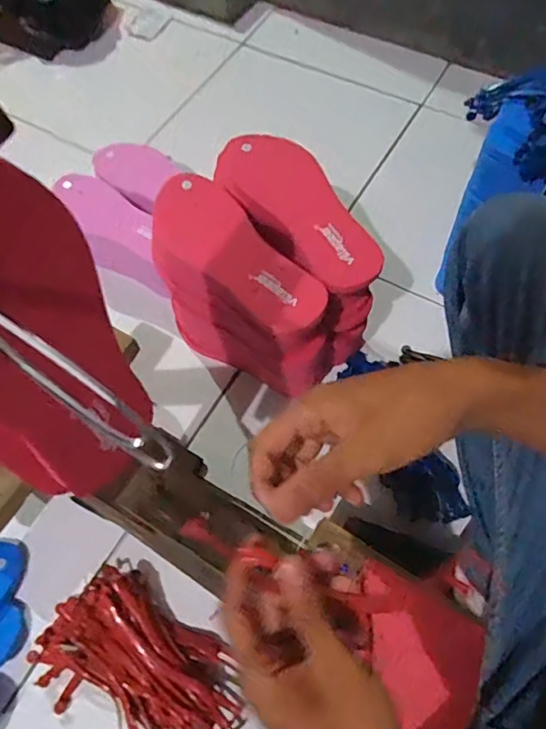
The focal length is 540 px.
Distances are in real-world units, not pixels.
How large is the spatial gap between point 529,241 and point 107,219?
0.569 m

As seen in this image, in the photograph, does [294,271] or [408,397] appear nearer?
[408,397]

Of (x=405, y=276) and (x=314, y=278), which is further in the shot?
(x=405, y=276)

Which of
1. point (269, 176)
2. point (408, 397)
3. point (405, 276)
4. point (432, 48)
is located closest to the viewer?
point (408, 397)

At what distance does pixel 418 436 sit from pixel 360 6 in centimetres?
105.6

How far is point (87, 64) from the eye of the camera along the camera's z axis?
1085 mm

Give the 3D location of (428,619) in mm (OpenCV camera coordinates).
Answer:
(150, 248, 525)

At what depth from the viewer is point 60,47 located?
107.6 cm

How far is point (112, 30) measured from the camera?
108.7 centimetres

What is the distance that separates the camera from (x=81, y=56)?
1089mm

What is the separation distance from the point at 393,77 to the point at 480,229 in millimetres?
724

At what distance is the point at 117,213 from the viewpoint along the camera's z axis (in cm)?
77.1

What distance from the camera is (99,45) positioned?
1082 millimetres

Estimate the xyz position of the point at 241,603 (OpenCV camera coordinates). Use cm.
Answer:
(-1.7, 13.1, 29.7)

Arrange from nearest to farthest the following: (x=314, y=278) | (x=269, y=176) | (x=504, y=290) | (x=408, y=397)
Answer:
(x=408, y=397) < (x=504, y=290) < (x=314, y=278) < (x=269, y=176)

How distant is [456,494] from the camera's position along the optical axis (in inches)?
25.31

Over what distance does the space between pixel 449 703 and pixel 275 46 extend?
3.600 ft

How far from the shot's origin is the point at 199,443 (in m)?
0.726

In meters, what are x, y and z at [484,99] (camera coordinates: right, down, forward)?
(0.247, -0.309, 0.631)

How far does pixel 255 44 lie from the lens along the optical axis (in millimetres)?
1058

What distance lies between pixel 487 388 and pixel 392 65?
96.2 cm

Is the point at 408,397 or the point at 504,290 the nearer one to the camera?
the point at 408,397

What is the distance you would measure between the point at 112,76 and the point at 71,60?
91mm
